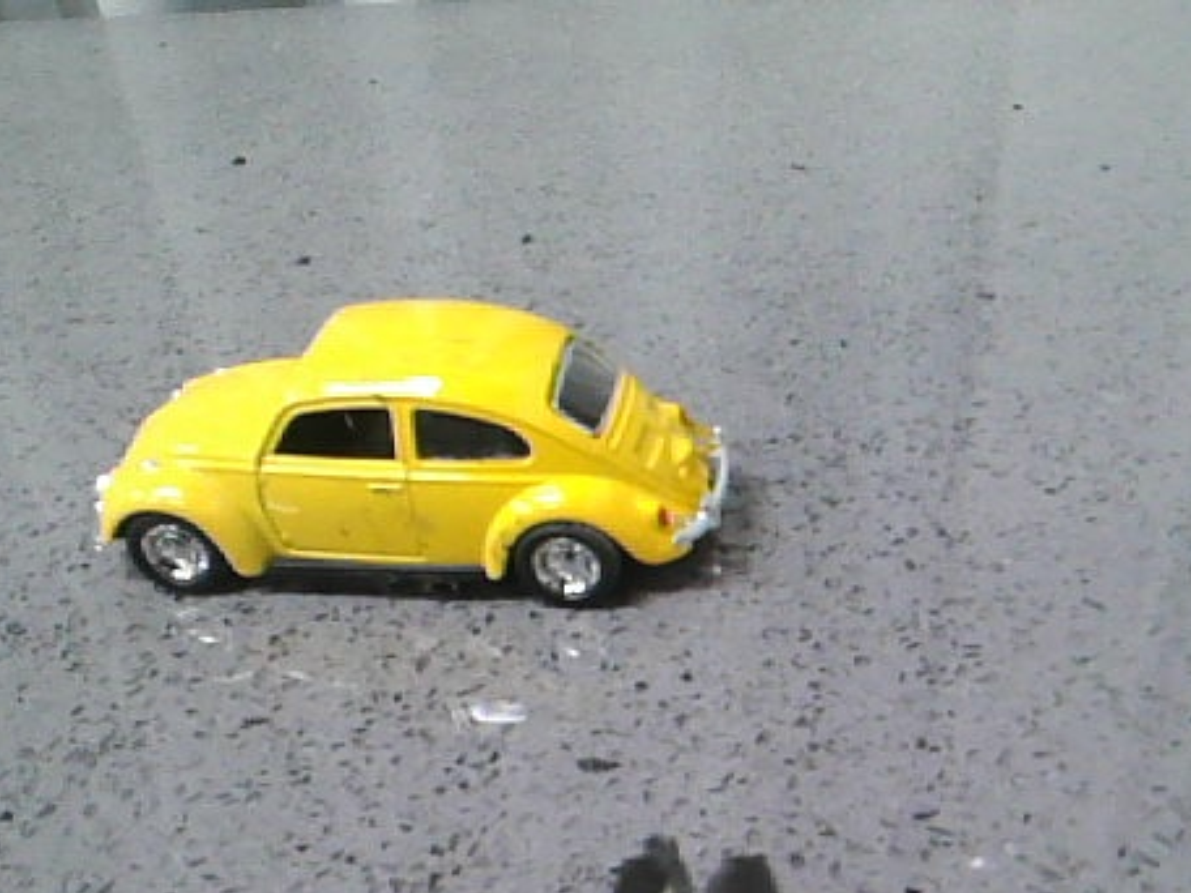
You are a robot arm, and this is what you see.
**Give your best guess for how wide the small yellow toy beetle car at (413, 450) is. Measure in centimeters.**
4.9cm.

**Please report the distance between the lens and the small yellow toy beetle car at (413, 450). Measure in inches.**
8.3in.

